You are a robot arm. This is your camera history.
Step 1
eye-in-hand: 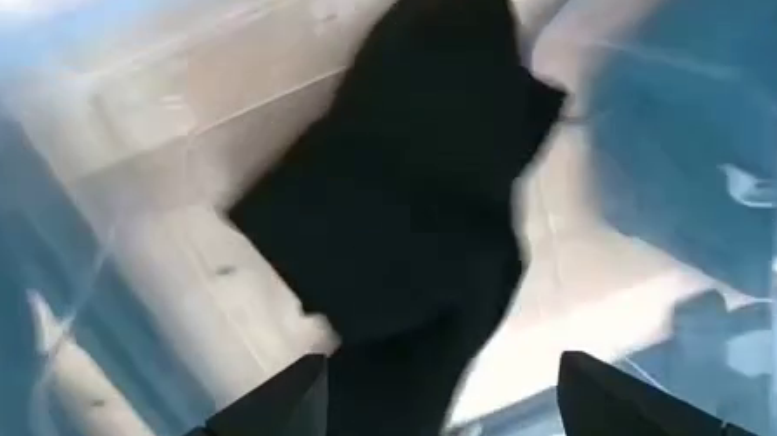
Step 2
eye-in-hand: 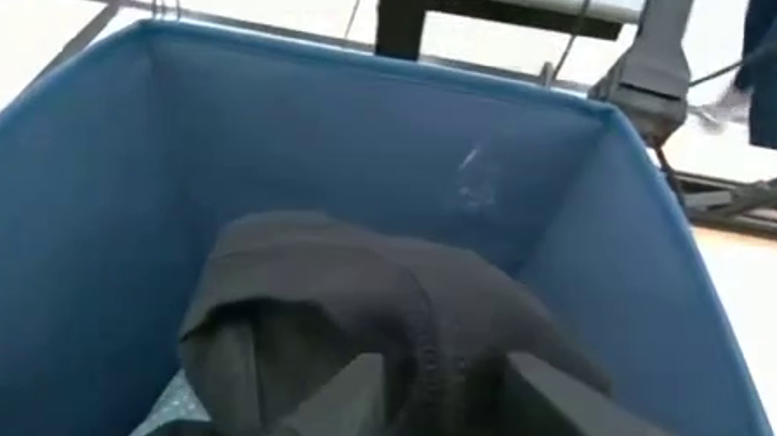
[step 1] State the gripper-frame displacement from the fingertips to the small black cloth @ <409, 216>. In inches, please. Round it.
Left: 0 inches, then up: 0 inches, then forward: 4 inches
